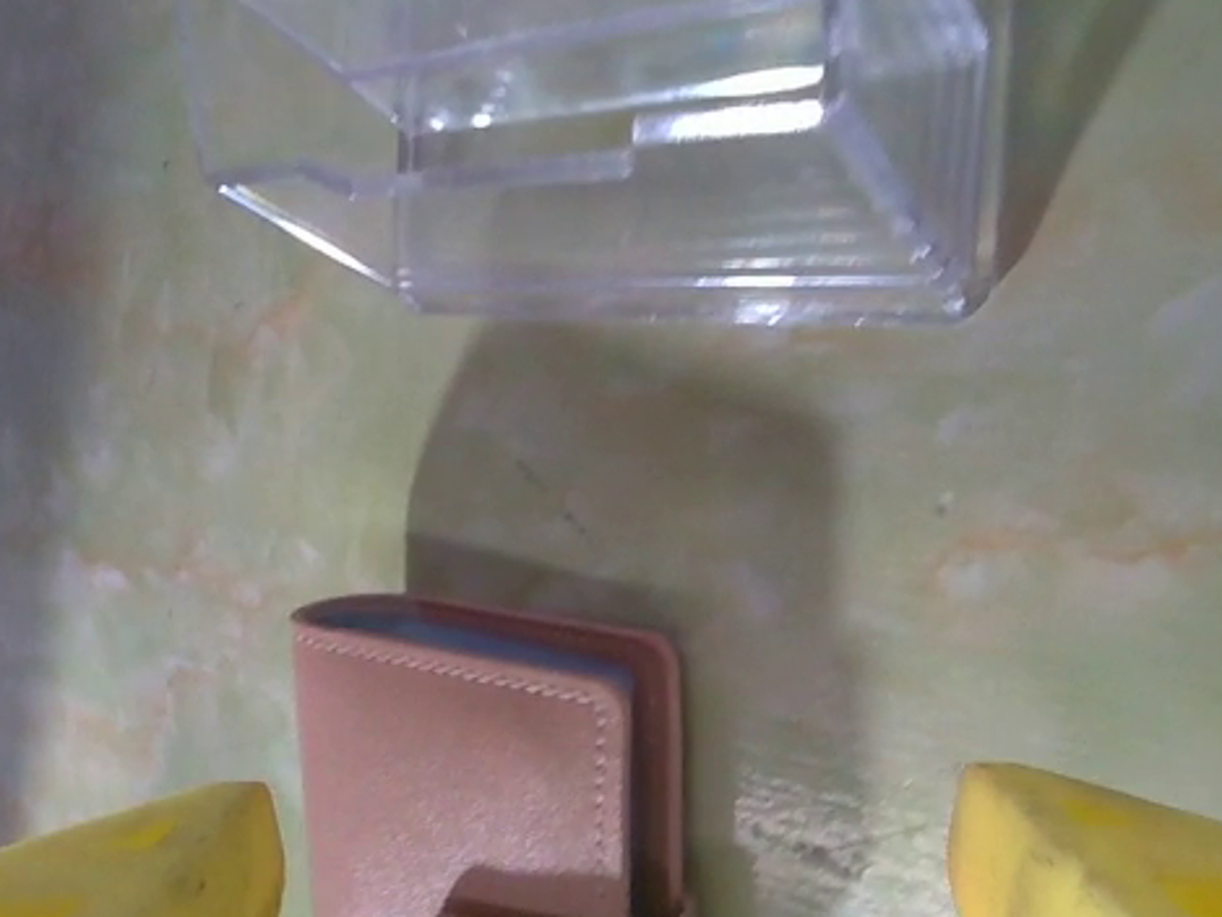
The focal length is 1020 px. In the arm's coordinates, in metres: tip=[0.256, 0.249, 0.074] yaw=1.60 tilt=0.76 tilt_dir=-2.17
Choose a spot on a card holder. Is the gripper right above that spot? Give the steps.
Card holder: at (498, 845)
Going straight down, the gripper lands at: (882, 676)
Error right in the image ≈ -0.055 m
Error up in the image ≈ -0.030 m
Image right, in the arm's axes = (cos(yaw), sin(yaw)) = (cos(1.60), sin(1.60)) = (-0.029, 1.000)
Image up, in the arm's axes = (-sin(yaw), cos(yaw)) = (-1.000, -0.029)
Move = error right · image right + error up · image up = -0.055 · (-0.029, 1.000) + (-0.030) · (-1.000, -0.029) = (0.032, -0.054) m
Goal = tip + move = (0.256, 0.249) + (0.032, -0.054) = (0.288, 0.195) m
Length of the move = √(0.032² + (-0.054)²) = 0.063 m
Lined up (within 0.02 m)? 0.063 ≥ 0.02, so no
